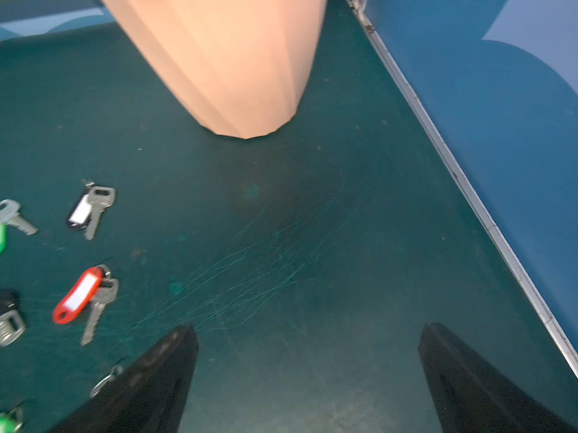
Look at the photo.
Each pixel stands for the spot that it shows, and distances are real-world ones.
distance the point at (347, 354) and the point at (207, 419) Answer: about 0.132 m
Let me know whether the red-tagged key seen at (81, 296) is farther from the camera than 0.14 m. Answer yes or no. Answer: yes
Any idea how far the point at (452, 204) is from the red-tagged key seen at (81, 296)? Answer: about 0.407 m
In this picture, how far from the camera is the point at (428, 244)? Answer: about 0.268 m
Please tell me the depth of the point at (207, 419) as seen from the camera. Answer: about 0.219 m
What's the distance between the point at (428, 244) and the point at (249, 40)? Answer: about 0.258 m
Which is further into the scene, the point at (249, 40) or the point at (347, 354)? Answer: the point at (347, 354)
